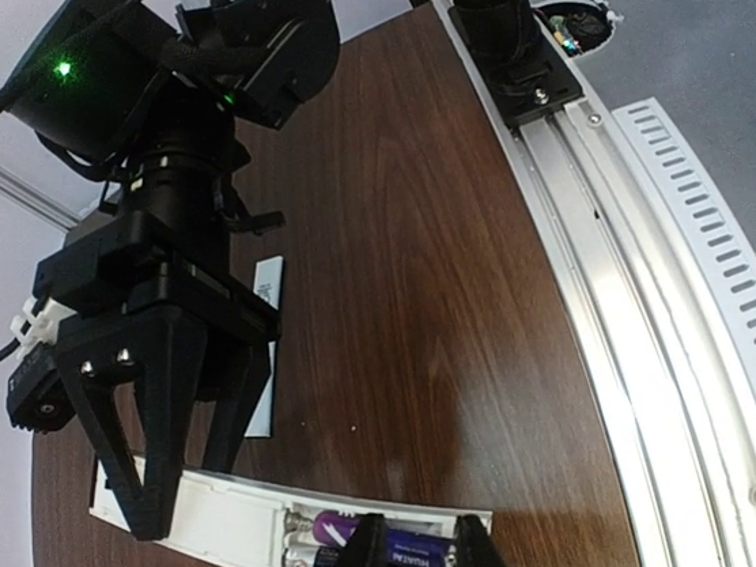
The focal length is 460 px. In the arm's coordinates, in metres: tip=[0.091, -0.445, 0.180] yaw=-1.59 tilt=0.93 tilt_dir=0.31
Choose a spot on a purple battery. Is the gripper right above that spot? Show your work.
Purple battery: pixel (428, 554)
Where the gripper would land: (451, 528)
Gap right in the image ≈ -0.006 m
Gap up in the image ≈ -0.007 m
Image right, in the arm's axes = (cos(yaw), sin(yaw)) = (cos(-1.59), sin(-1.59)) = (-0.019, -1.000)
Image up, in the arm's axes = (-sin(yaw), cos(yaw)) = (1.000, -0.019)
Move = gap right × image right + gap up × image up = -0.006 × (-0.019, -1.000) + (-0.007) × (1.000, -0.019) = (-0.007, 0.006) m
Goal = tip + move = (0.091, -0.445) + (-0.007, 0.006) = (0.084, -0.439) m
Distance to move = √((-0.007)² + 0.006²) = 0.009 m
Lined up (within 0.02 m)? 0.009 < 0.02, so yes
